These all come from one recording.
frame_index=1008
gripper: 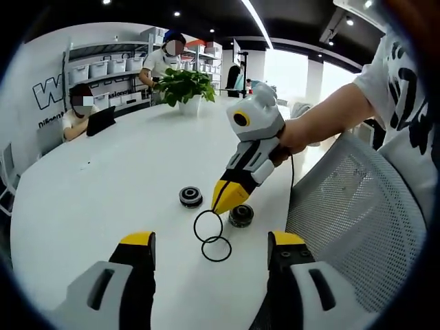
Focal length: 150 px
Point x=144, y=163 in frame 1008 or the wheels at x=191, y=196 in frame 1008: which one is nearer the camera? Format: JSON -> {"value": "wheels at x=191, y=196 in frame 1008"}
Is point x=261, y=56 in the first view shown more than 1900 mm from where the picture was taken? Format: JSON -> {"value": true}
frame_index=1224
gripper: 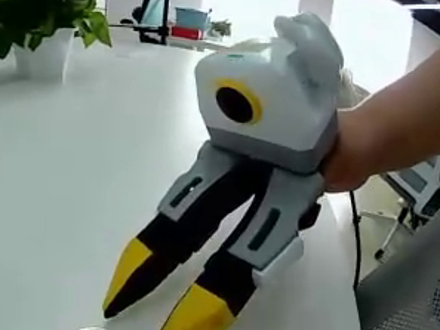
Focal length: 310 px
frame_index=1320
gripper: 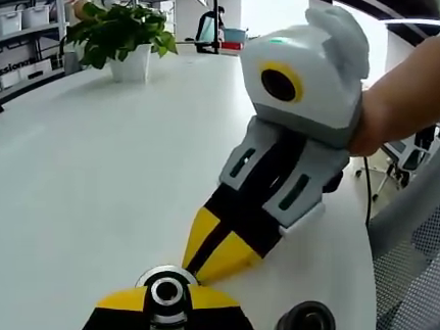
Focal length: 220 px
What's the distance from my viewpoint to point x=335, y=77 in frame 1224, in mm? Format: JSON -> {"value_mm": 156}
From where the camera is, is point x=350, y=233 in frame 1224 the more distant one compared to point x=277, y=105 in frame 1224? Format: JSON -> {"value": true}
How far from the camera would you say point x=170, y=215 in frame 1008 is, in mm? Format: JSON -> {"value_mm": 243}
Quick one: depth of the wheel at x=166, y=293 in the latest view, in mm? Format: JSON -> {"value_mm": 112}
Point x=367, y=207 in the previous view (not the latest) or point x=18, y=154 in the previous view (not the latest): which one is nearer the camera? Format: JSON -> {"value": "point x=18, y=154 in the previous view (not the latest)"}
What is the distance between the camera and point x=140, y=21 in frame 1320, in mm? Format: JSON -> {"value_mm": 516}
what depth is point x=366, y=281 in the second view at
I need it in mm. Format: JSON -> {"value_mm": 264}
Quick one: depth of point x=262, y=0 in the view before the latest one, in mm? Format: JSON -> {"value_mm": 4902}
